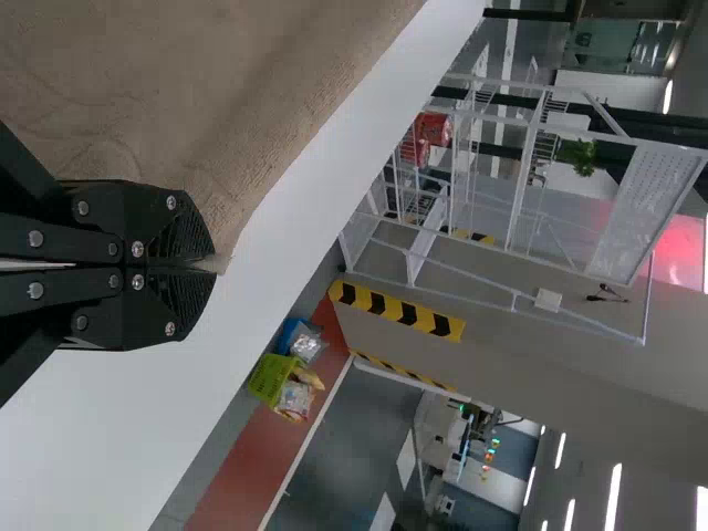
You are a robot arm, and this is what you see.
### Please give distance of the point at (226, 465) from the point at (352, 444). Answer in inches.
79.8 in

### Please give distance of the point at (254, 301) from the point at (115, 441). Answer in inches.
7.5 in

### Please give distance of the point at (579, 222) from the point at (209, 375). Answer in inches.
101.0 in

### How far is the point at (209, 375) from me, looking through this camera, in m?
0.453 m

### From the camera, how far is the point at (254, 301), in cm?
49.2 cm

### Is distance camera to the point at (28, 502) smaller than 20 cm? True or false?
False

